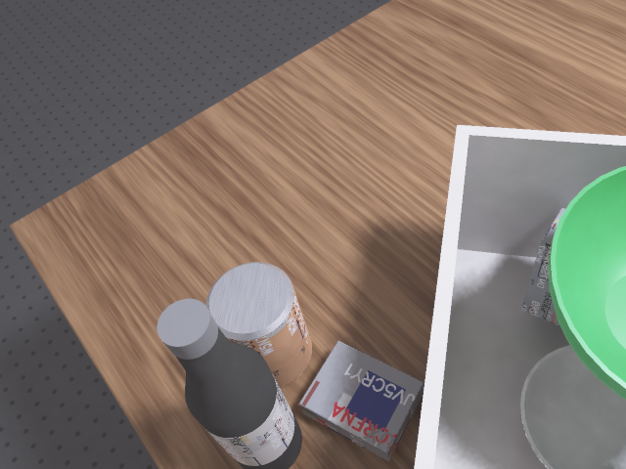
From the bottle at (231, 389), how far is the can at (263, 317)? ~3.9 inches.
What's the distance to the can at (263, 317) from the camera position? ~18.0 inches.
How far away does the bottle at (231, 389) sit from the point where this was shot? ~14.4 inches.
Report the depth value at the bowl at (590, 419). ~18.5 inches.
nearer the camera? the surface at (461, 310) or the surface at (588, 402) The surface at (588, 402).
